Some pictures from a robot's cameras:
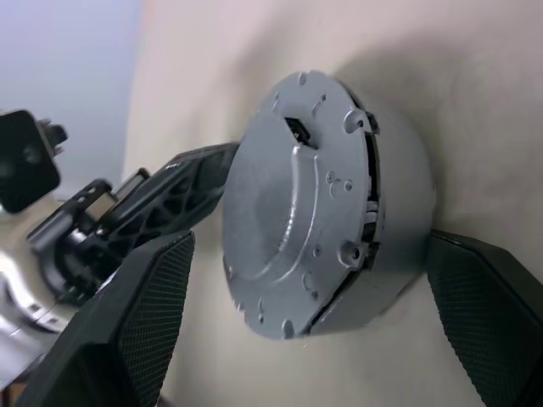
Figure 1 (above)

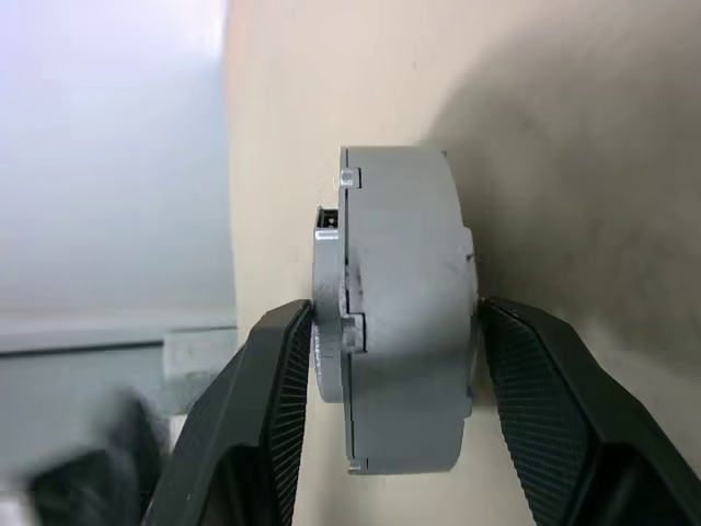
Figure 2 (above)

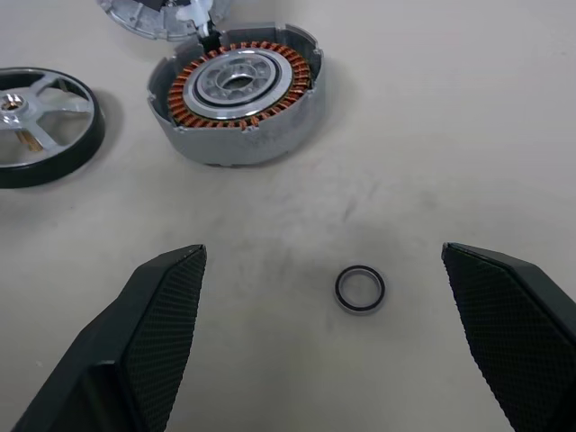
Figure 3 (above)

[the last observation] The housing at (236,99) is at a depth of 18 cm.
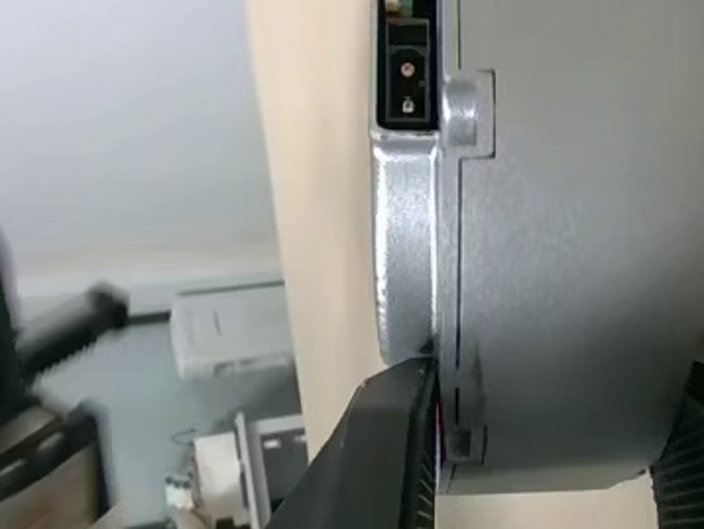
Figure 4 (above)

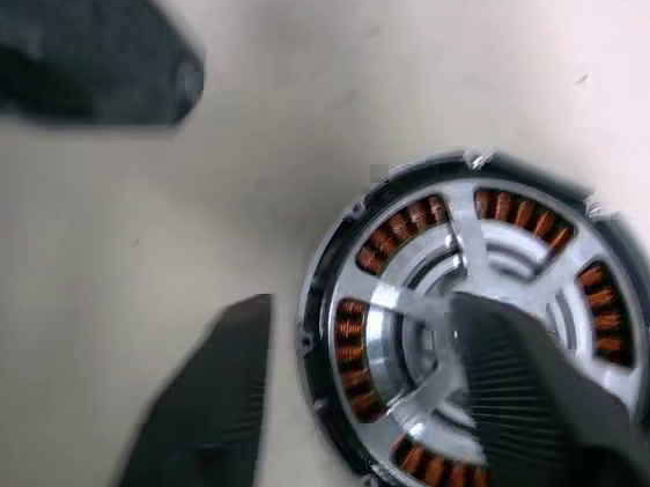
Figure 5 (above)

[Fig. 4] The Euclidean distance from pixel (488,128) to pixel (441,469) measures 4 cm.
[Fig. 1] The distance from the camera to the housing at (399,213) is 8 cm.
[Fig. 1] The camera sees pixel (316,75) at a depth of 10 cm.
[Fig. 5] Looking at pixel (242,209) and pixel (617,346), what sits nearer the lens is pixel (617,346).
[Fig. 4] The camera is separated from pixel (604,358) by 8 cm.
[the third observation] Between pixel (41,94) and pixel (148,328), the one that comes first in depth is pixel (148,328).
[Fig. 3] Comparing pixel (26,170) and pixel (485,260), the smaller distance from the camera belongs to pixel (485,260).
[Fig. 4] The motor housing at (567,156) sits 7 cm from the camera.
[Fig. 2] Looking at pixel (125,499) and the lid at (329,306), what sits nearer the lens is the lid at (329,306).
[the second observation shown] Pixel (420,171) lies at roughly 10 cm from the camera.
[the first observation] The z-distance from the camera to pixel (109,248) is 15 cm.
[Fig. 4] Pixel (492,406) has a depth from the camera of 8 cm.
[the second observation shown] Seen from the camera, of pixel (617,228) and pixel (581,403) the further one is pixel (617,228).
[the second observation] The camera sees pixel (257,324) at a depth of 8 cm.
